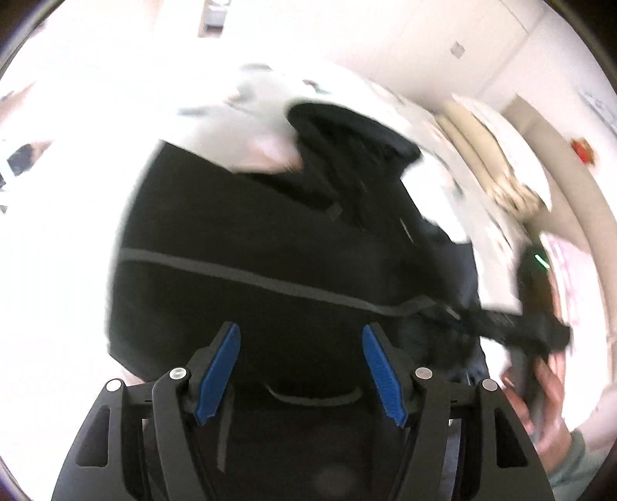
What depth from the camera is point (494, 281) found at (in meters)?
0.524

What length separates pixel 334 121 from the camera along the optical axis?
0.436 meters

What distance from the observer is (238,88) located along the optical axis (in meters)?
0.496

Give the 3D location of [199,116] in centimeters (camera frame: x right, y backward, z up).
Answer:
(-22.3, -39.7, 31.4)

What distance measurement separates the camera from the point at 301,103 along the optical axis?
1.335ft

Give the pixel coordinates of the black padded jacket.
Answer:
[270, 247]

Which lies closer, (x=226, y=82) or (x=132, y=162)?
(x=132, y=162)

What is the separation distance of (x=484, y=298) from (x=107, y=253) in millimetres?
749

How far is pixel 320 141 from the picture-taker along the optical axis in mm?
414

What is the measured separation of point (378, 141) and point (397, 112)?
58.4 cm

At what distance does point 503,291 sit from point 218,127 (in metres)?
0.855

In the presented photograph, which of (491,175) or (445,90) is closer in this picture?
(491,175)

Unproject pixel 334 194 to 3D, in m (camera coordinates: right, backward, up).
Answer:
(0.050, -0.384, 0.118)

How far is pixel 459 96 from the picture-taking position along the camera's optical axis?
91.5 cm

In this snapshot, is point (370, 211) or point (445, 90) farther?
point (445, 90)

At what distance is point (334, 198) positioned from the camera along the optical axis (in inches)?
14.96

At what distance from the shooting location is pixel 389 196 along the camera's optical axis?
397 millimetres

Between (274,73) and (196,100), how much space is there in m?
0.354
